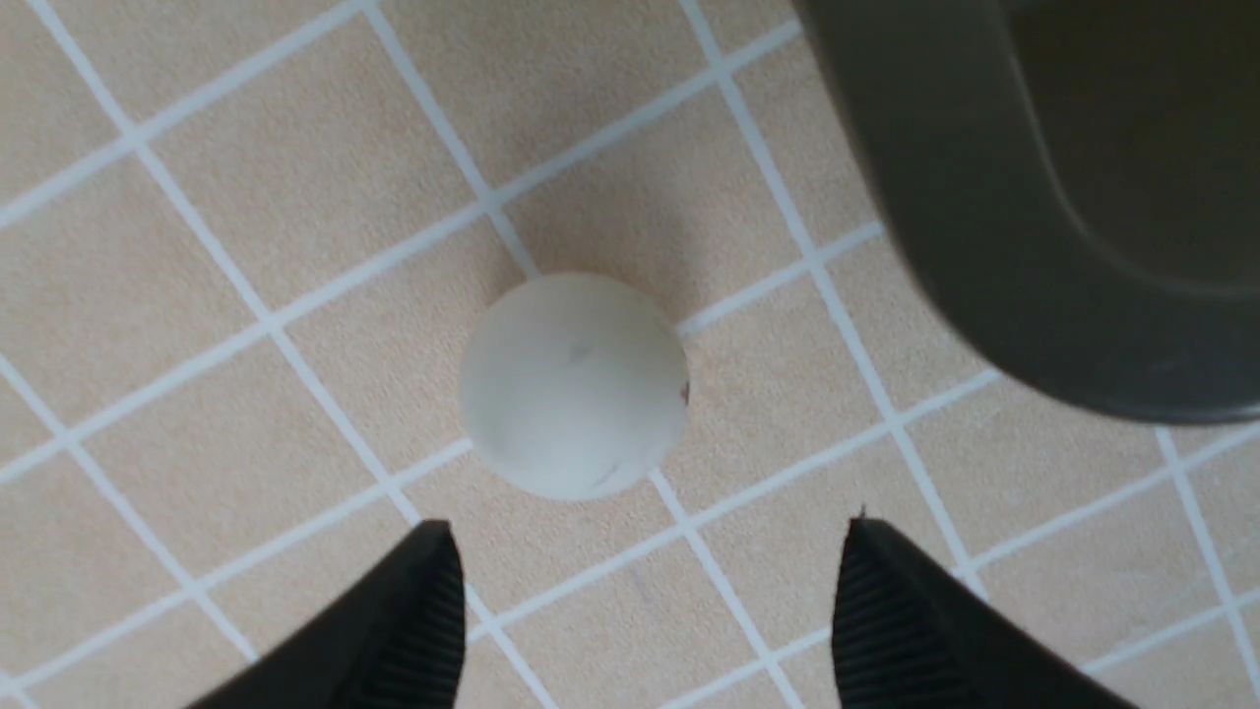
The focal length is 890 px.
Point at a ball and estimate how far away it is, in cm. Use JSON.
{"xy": [575, 385], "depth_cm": 13.1}
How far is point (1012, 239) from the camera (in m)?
0.074
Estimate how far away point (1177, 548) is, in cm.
18.7
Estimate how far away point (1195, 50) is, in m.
0.128
